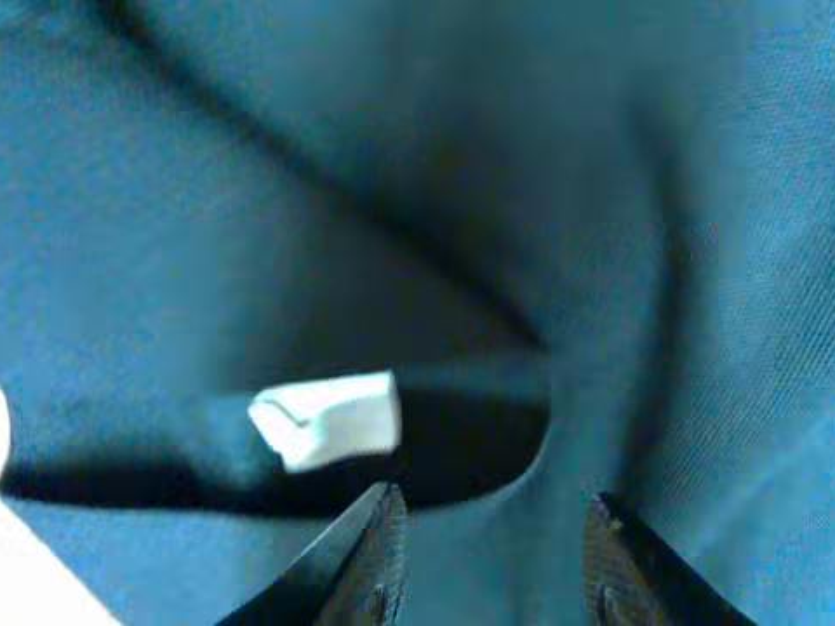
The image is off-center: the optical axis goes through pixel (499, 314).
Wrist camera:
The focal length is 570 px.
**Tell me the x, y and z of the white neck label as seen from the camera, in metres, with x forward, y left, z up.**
(0.129, 0.039, -0.024)

